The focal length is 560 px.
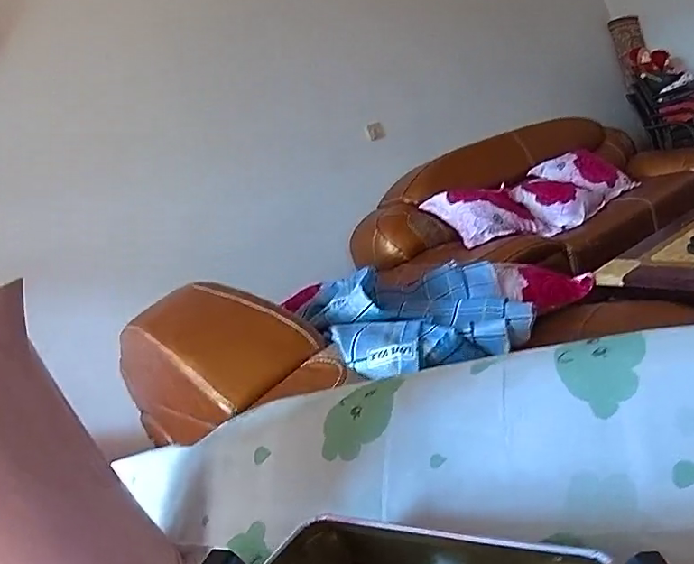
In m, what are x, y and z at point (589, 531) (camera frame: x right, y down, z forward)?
(0.102, 0.102, 0.200)

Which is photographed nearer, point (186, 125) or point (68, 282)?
point (68, 282)

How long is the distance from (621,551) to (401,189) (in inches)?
104.27

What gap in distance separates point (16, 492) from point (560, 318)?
138.1 centimetres

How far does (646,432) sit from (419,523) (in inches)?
4.56

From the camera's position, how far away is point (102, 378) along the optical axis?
2227 millimetres

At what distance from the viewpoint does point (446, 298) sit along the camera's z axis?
145.8cm

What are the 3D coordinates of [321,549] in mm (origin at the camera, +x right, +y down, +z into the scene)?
(-14, 123, 238)

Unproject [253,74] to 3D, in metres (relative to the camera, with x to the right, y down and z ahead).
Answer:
(-0.481, -1.039, 2.595)

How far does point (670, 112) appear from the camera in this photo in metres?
3.240

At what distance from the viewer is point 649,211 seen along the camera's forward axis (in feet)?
7.743

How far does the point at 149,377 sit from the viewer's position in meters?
1.516

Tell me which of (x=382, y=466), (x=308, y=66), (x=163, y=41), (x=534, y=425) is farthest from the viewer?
(x=308, y=66)

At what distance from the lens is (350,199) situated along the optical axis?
2796 mm

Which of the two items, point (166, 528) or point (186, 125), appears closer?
point (166, 528)

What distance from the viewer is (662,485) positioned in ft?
0.626

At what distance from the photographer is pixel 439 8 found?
3.101 metres

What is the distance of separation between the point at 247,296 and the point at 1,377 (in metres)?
1.131

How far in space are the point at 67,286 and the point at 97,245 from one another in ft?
0.697

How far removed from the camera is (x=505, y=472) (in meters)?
0.236

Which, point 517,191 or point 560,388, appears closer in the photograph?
point 560,388

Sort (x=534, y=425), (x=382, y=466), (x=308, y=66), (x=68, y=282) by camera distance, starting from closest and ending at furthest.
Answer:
(x=534, y=425), (x=382, y=466), (x=68, y=282), (x=308, y=66)

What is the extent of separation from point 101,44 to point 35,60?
1.040 feet
